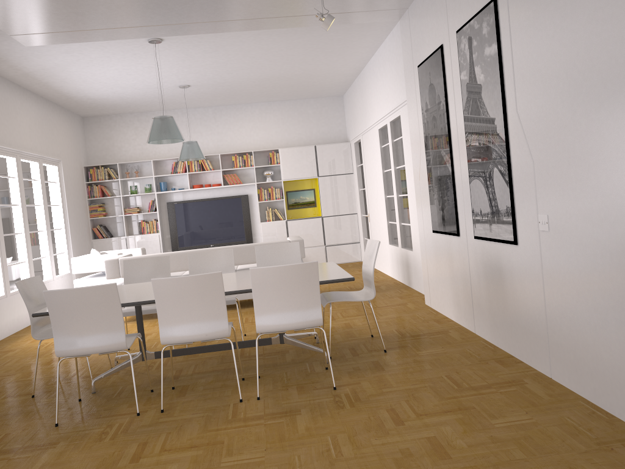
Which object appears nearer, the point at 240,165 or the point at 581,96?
the point at 581,96

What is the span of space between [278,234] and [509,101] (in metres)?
7.60

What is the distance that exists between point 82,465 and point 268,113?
9.09 m

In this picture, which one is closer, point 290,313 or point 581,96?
point 581,96

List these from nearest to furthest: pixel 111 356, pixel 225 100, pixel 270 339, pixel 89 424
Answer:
pixel 89 424
pixel 270 339
pixel 111 356
pixel 225 100

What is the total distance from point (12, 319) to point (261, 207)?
209 inches

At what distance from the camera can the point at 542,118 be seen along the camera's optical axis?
11.1ft

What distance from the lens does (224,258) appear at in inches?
224

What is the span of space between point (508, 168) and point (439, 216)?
1630 millimetres

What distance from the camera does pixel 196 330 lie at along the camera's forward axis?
3.72m

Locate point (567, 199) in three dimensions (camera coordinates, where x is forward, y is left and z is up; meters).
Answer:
(3.21, -1.52, 0.14)

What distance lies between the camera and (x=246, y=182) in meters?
11.3

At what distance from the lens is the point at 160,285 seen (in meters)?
3.64

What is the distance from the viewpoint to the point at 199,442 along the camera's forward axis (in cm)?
317

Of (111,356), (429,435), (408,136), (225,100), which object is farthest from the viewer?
(225,100)

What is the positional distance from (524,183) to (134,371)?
11.7 ft

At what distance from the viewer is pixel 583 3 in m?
2.88

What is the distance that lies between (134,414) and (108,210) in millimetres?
8002

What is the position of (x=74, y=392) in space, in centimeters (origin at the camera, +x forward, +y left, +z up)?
(435, 192, -136)

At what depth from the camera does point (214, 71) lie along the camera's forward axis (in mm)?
8396

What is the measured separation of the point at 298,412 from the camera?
137 inches

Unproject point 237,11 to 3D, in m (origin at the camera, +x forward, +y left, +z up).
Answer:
(5.47, 0.76, 2.14)

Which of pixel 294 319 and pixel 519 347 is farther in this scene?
pixel 519 347
